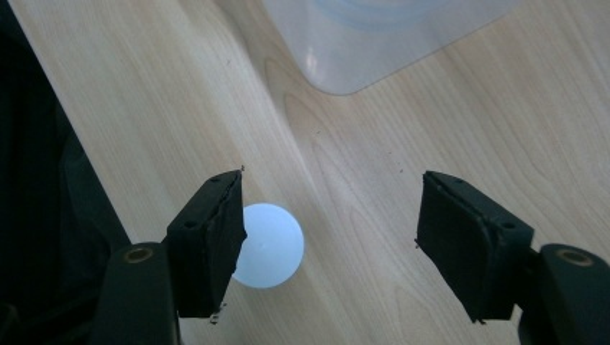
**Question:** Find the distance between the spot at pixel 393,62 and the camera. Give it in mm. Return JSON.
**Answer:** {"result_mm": 218}

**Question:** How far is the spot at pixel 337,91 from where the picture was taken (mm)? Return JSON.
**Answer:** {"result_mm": 214}

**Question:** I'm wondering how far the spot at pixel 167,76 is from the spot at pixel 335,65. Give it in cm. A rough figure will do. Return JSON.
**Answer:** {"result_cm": 11}

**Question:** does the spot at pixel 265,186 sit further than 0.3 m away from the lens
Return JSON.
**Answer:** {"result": false}

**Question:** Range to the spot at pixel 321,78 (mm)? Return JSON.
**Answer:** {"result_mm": 214}

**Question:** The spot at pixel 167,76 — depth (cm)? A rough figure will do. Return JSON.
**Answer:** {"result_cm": 21}

